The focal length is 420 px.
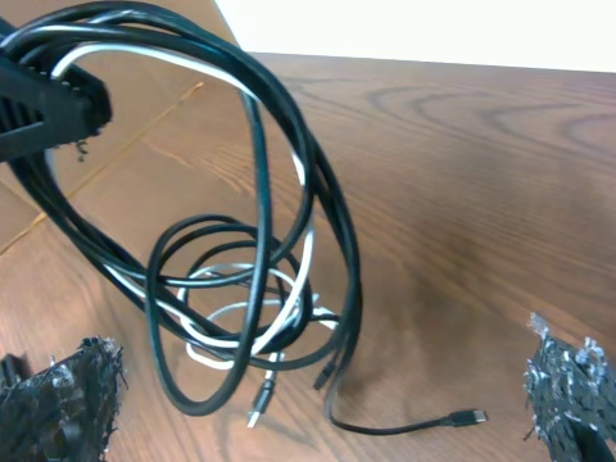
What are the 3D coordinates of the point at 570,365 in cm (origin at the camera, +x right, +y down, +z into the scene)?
(5.2, 2.6, 8.1)

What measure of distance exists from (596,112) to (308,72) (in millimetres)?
512

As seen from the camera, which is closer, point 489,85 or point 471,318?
point 471,318

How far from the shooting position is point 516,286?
1.207 feet

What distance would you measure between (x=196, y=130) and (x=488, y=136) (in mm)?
580

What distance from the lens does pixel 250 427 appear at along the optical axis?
15.31 inches

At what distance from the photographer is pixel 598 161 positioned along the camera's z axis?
415 mm

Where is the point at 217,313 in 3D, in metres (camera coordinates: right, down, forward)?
(-0.107, 0.098, 0.496)

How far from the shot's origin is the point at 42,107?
14.2 centimetres

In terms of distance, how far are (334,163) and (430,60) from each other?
247mm

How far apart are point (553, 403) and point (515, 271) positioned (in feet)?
1.06

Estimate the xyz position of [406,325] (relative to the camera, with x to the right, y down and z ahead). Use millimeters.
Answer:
(92, 88, 390)

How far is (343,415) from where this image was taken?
14.22 inches

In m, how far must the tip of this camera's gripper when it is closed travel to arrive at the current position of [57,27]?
0.14

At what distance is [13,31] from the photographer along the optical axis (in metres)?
0.15

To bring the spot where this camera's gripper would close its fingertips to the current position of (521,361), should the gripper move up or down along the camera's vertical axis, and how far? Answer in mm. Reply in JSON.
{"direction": "down", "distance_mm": 69}

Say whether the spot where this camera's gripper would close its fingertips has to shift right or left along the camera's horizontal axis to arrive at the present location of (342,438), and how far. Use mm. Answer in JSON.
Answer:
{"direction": "right", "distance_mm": 28}

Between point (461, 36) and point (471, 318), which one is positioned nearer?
point (471, 318)

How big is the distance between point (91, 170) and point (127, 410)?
63.3cm

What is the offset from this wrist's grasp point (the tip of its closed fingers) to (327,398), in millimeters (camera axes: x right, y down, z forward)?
(17, 112, 268)

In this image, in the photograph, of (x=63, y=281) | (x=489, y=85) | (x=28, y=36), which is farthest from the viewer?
(x=63, y=281)

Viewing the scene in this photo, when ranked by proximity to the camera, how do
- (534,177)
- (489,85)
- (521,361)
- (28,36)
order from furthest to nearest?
(489,85)
(534,177)
(521,361)
(28,36)

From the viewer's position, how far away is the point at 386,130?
594 millimetres

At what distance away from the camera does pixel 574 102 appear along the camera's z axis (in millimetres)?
479

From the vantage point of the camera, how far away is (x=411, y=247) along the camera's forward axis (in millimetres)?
445

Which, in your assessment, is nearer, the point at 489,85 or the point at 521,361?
the point at 521,361

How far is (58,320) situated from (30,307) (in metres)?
0.10
